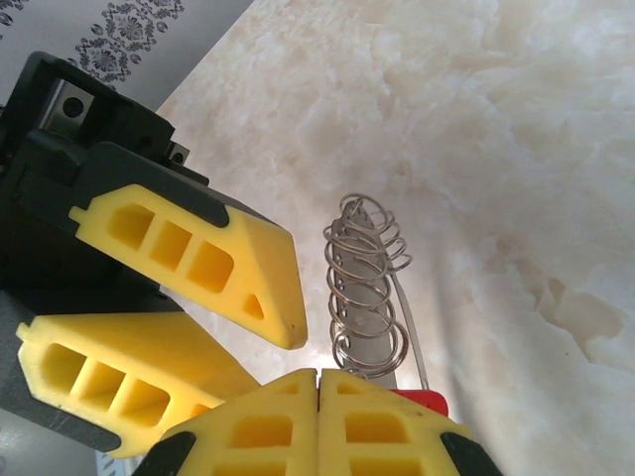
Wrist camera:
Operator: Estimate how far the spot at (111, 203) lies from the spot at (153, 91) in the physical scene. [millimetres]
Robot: 580
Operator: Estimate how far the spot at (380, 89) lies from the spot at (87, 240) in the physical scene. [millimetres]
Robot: 290
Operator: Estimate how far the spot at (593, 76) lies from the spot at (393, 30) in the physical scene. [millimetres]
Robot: 174
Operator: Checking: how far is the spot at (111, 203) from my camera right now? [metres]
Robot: 0.098
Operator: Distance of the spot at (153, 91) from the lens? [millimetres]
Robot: 595
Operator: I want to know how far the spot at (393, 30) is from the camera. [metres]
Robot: 0.348
